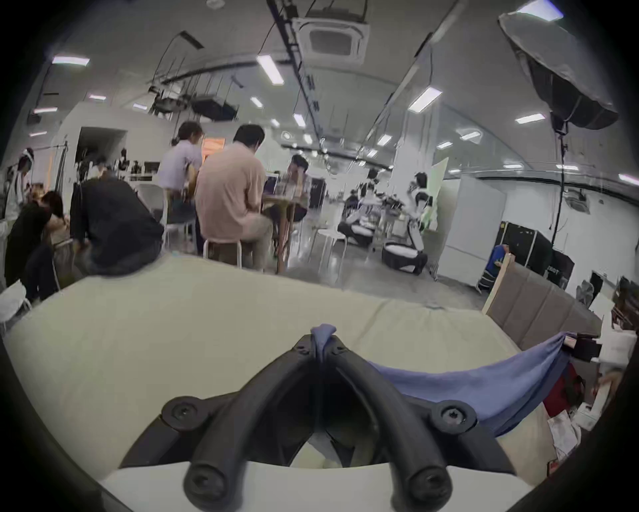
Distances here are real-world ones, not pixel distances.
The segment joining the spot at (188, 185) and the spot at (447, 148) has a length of 7.52 m.
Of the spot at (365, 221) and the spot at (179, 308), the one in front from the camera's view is the spot at (179, 308).
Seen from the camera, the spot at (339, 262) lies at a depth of 2.58 m.
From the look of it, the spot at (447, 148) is 5.02 m from the camera.
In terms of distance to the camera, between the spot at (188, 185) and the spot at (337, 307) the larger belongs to the spot at (188, 185).
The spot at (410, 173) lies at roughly 4.88 m from the camera.
